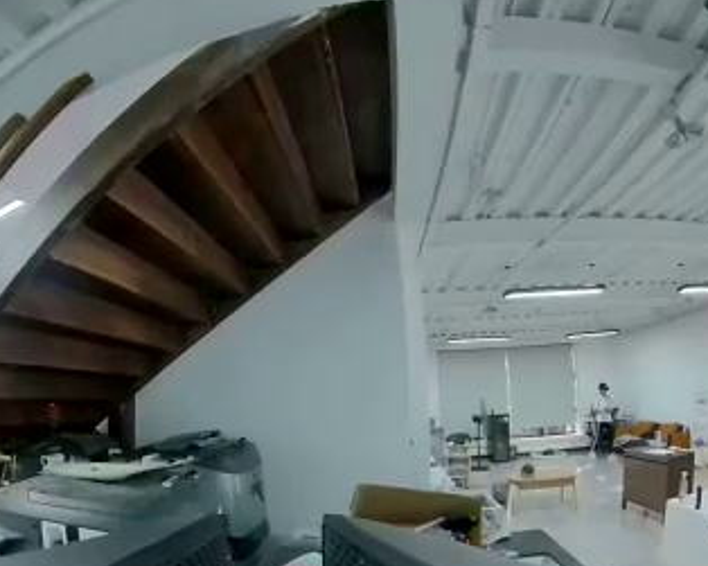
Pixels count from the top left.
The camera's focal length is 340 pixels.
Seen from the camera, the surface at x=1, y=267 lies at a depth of 0.748 metres.
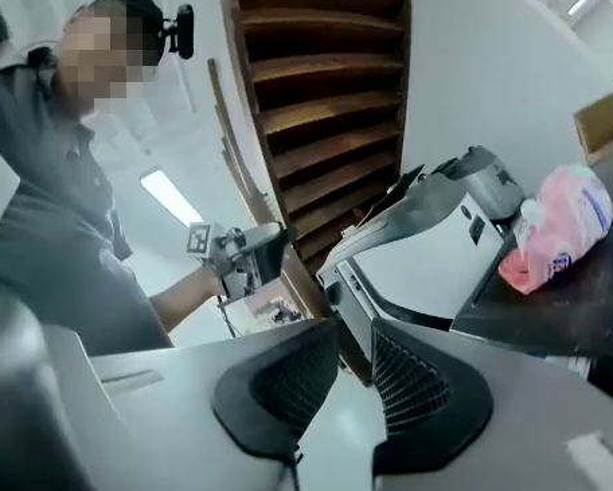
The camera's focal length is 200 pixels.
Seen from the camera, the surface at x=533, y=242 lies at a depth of 0.143 metres.
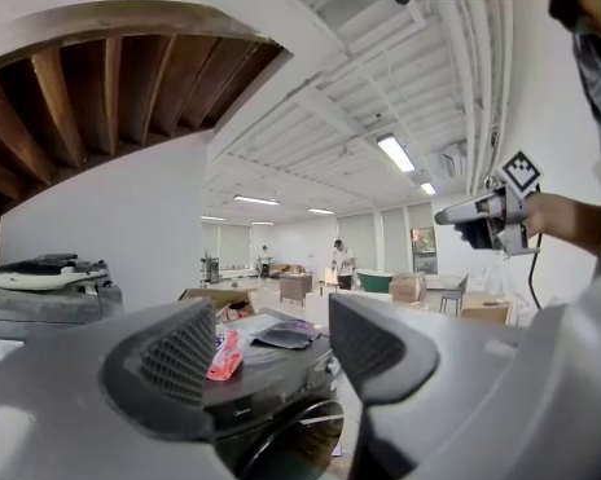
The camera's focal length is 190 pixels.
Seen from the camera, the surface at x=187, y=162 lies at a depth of 1.576 metres.
